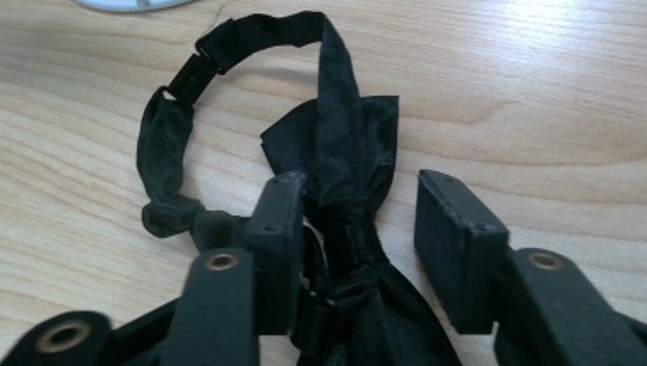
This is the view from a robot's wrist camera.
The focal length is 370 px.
[INFO] true distance point [175, 23] to point [286, 303]: 154 millimetres.
[INFO] point [7, 70] distance from viewpoint: 174 millimetres.
[INFO] depth at point [175, 23]: 173 millimetres.
[INFO] true distance point [7, 70] to point [261, 11]: 121 millimetres.
[INFO] closer one (point [286, 303], point [261, 11]): Point [286, 303].
